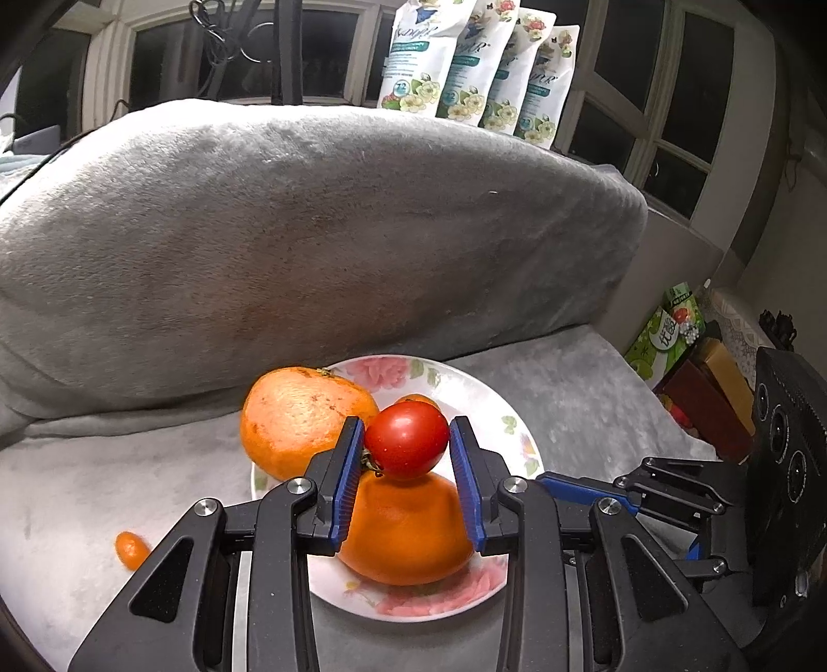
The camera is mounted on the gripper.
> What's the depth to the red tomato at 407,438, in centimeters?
around 11.0 centimeters
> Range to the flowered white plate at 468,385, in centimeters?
around 23.4 centimeters
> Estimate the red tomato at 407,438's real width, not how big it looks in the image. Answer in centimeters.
around 3.1 centimeters
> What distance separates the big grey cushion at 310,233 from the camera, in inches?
around 5.9 inches
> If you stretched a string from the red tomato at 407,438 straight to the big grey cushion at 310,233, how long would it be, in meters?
around 0.109 meters
